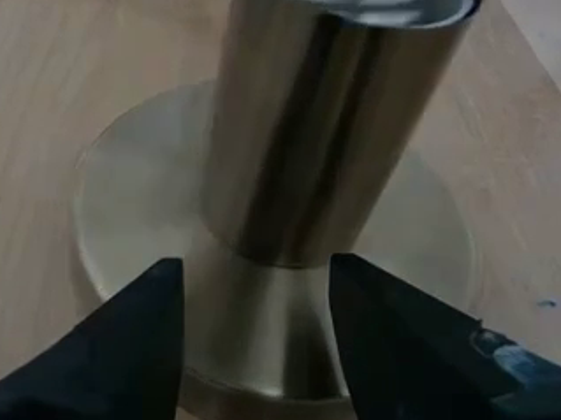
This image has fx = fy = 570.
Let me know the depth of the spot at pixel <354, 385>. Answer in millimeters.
About 96 millimeters
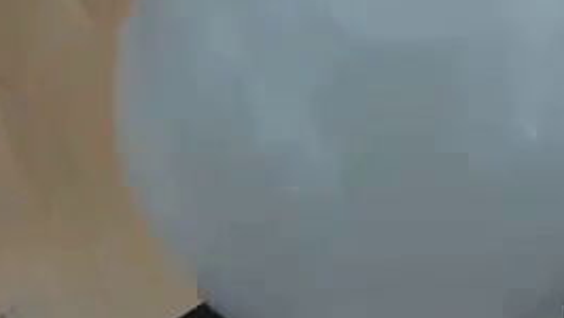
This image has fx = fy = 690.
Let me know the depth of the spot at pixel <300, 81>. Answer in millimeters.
About 73 millimeters
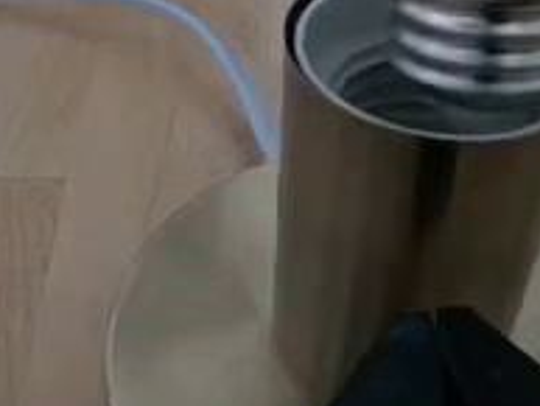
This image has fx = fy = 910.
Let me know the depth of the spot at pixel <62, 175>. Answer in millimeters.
About 211 millimeters
